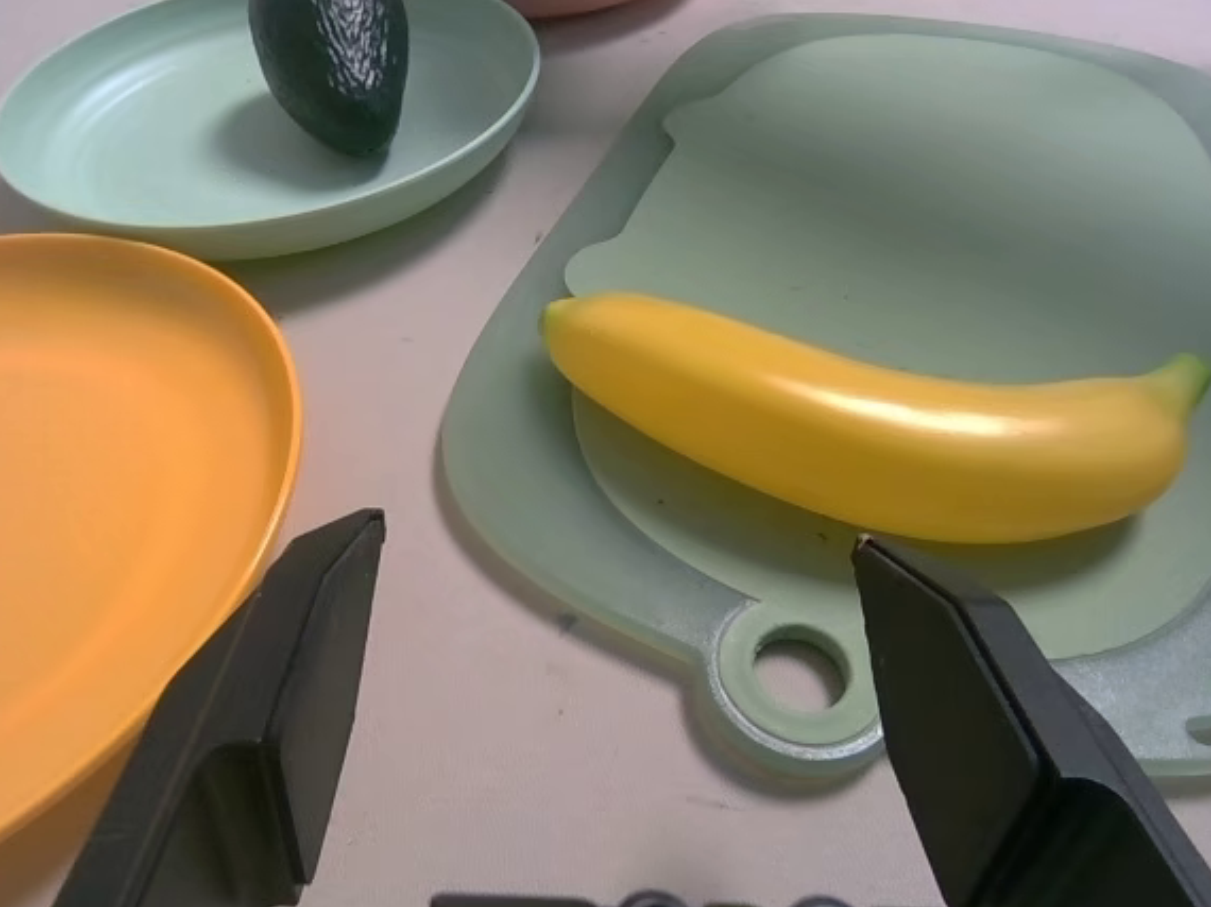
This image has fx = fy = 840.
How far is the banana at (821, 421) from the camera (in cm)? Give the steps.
Actual span ≈ 12.9 cm
Endpoints: (585, 395), (1183, 461)
Span in the image = sqrt((1183 - 585)^2 + (461 - 395)^2) = 602 px
Distance = focal length * actual span / span in the image = 840 * 12.9 / 602 = 18.0 cm
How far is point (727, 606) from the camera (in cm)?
17.8
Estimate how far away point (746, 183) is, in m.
0.289
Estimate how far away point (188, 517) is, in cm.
20.6
